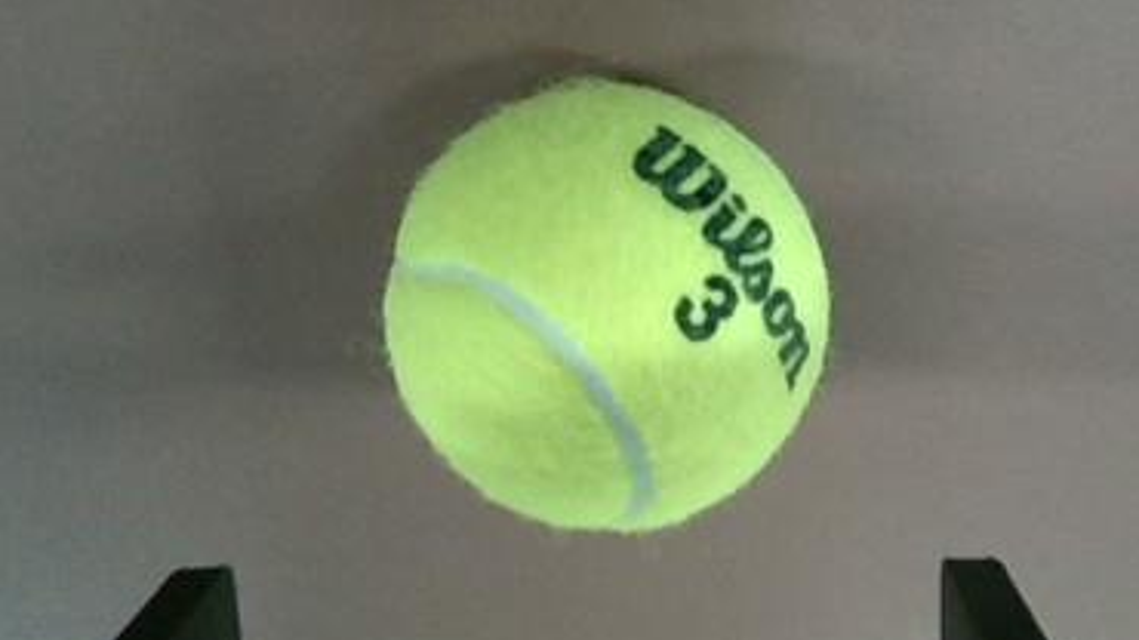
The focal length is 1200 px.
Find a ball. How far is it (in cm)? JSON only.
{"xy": [604, 306], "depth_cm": 15.9}
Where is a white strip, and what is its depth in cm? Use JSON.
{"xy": [487, 284], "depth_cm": 16.2}
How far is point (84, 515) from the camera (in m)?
0.248
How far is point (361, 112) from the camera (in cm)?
20.8
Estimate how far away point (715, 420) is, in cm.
16.5
